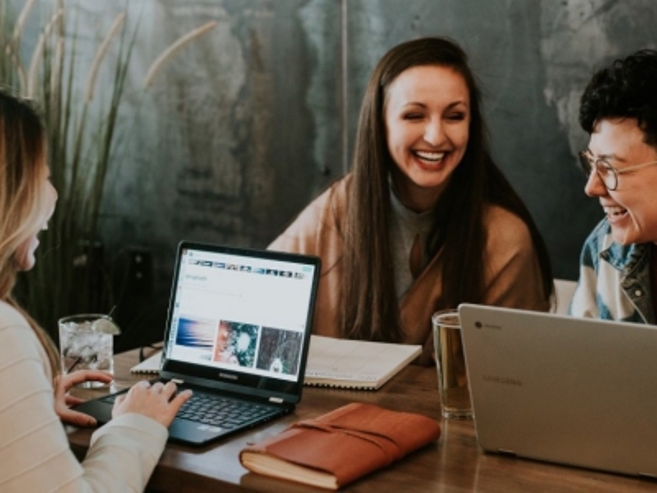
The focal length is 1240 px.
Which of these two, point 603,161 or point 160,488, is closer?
point 160,488

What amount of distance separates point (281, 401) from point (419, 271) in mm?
773

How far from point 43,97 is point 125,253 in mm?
835

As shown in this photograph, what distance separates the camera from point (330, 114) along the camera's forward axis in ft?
11.9

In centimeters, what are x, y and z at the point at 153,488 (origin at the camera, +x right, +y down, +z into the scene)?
(-25, 34, 174)

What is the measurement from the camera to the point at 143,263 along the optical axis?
4.23m

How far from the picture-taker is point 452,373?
6.30ft

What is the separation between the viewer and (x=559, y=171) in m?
3.12

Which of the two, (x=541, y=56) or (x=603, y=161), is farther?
(x=541, y=56)

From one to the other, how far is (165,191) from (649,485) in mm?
2749

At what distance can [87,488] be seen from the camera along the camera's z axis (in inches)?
62.1

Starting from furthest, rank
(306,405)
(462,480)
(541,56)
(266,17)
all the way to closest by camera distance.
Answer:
(266,17)
(541,56)
(306,405)
(462,480)

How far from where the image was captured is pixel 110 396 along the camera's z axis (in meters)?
2.07

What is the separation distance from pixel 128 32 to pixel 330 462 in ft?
8.82

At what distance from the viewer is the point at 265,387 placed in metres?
2.05

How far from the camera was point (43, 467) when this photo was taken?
1.53 m

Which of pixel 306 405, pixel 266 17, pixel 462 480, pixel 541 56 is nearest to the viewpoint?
pixel 462 480

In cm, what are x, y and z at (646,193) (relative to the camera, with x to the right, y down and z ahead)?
(54, -9, 209)

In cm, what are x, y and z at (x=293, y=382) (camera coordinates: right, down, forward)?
(-6, 22, 202)

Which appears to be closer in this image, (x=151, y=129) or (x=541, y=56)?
(x=541, y=56)

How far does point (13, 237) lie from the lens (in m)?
1.60

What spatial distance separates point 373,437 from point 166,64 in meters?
2.51

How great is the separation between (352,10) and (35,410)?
2209mm
